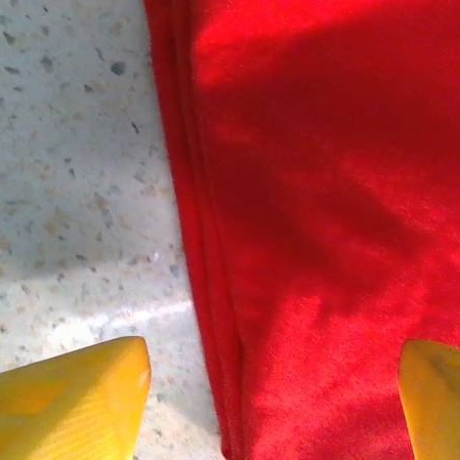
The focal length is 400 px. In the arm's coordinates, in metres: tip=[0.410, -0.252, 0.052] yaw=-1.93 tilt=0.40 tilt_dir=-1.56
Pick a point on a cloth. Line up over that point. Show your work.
Cloth: at (380, 131)
Where the gripper would land: (249, 319)
Gap right in the image: about 0.036 m
Gap up in the image: about 0.049 m
Image right, in the arm's axes = (cos(yaw), sin(yaw)) = (cos(-1.93), sin(-1.93)) = (-0.352, -0.936)
Image up, in the arm's axes = (-sin(yaw), cos(yaw)) = (0.936, -0.352)
Move = gap right * image right + gap up * image up = 0.036 * (-0.352, -0.936) + 0.049 * (0.936, -0.352) = (0.033, -0.051) m
Target = tip + move = (0.410, -0.252) + (0.033, -0.051) = (0.443, -0.303) m
Distance to move = sqrt(0.033^2 + (-0.051)^2) = 0.061 m
Lined up already (within 0.02 m)? 0.061 >= 0.02, so no
